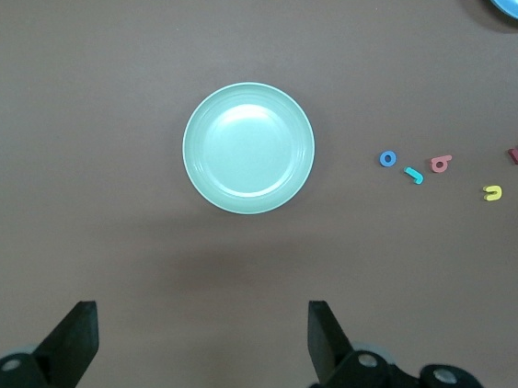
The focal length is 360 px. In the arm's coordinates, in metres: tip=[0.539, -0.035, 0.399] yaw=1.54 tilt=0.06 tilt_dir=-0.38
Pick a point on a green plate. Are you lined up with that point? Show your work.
Green plate: pixel (248, 135)
Spot straight below the gripper: (225, 175)
Gap right in the picture: about 0.037 m
Gap up in the picture: about 0.062 m
Picture right, in the arm's axes = (cos(yaw), sin(yaw)) = (cos(1.54), sin(1.54)) = (0.031, 1.000)
Picture up, in the arm's axes = (-sin(yaw), cos(yaw)) = (-1.000, 0.031)
Move = gap right * picture right + gap up * picture up = 0.037 * (0.031, 1.000) + 0.062 * (-1.000, 0.031) = (-0.061, 0.039) m
Goal = tip + move = (0.539, -0.035) + (-0.061, 0.039) = (0.478, 0.004) m
Length of the move = sqrt((-0.061)^2 + 0.039^2) = 0.072 m
Lined up (within 0.02 m)? 0.072 >= 0.02, so no
